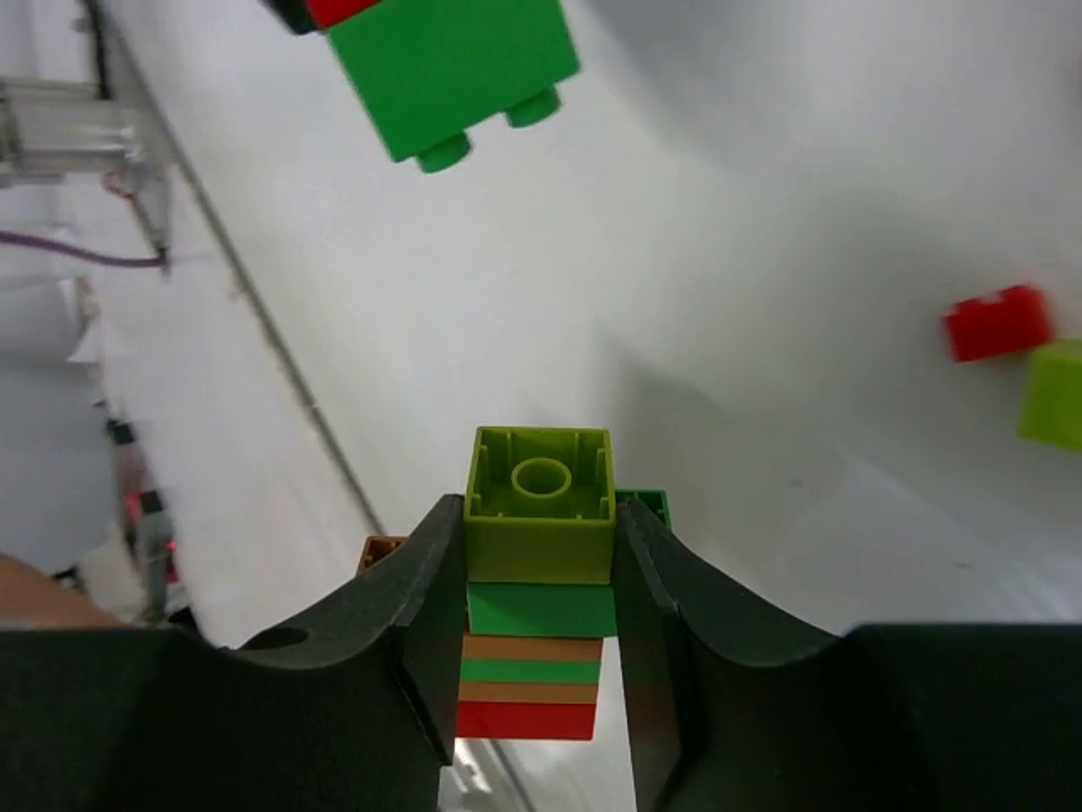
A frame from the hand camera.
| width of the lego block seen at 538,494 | 3.1 cm |
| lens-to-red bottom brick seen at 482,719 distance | 15.5 cm |
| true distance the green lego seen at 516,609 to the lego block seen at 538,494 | 2.5 cm |
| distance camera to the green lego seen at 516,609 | 14.2 cm |
